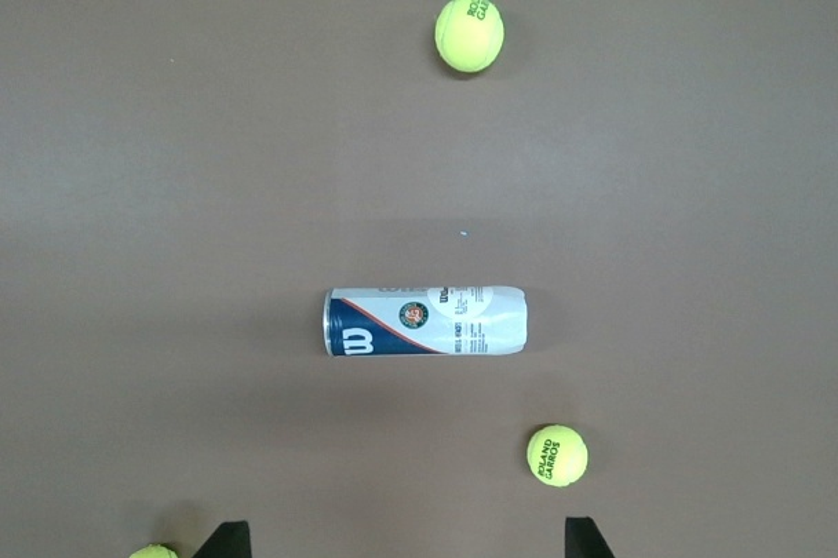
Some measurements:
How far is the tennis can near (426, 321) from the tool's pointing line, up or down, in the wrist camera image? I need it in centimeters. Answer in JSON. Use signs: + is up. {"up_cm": 2.6}
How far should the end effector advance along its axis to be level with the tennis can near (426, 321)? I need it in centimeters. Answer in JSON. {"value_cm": 39.2}
